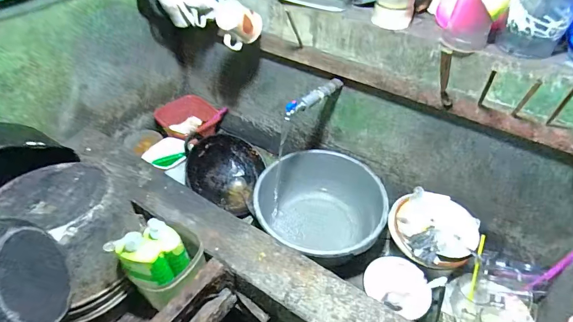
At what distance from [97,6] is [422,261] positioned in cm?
117.8

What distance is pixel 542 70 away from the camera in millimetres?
707

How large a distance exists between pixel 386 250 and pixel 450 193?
10.70 inches

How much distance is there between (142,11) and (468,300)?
4.268 ft

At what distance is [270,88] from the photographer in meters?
1.19

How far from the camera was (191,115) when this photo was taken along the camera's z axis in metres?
1.47

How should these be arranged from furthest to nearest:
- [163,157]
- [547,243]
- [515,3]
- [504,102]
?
1. [163,157]
2. [547,243]
3. [504,102]
4. [515,3]

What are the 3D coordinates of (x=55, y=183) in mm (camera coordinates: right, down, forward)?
(-545, 54, 820)

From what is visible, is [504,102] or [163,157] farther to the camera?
[163,157]

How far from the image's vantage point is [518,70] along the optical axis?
730 millimetres

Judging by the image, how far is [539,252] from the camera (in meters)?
0.98

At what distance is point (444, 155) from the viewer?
95.3 centimetres

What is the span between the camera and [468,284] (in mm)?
889

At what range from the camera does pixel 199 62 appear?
53.15 inches

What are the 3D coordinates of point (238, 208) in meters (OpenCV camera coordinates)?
(-0.172, 0.168, 1.238)

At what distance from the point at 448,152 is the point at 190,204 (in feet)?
2.35

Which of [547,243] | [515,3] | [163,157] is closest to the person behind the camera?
[515,3]

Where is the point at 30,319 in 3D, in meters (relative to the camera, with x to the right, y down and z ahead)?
(-0.426, 0.264, 0.579)

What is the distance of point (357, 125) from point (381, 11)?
34.4 cm

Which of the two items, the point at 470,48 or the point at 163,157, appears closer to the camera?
the point at 470,48

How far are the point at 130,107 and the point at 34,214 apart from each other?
66.4cm

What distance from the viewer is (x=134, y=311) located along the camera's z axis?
0.90 metres

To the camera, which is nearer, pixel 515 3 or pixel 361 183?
pixel 515 3
